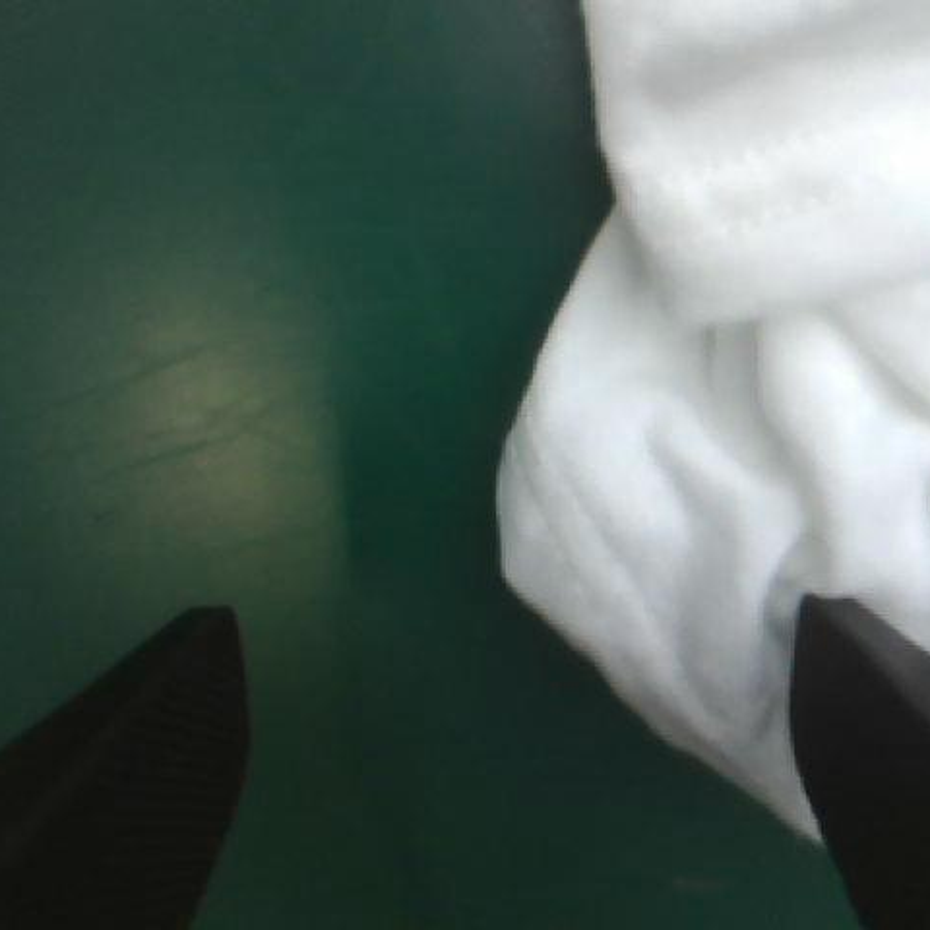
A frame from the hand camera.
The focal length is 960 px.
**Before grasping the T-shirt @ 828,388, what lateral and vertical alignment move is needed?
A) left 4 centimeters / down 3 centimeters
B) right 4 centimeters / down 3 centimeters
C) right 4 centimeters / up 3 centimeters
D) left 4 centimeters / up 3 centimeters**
C)

